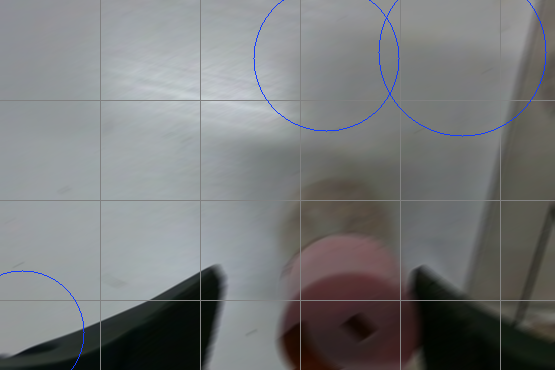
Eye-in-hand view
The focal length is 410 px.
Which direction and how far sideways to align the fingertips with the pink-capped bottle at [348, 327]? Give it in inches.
right by 0.5

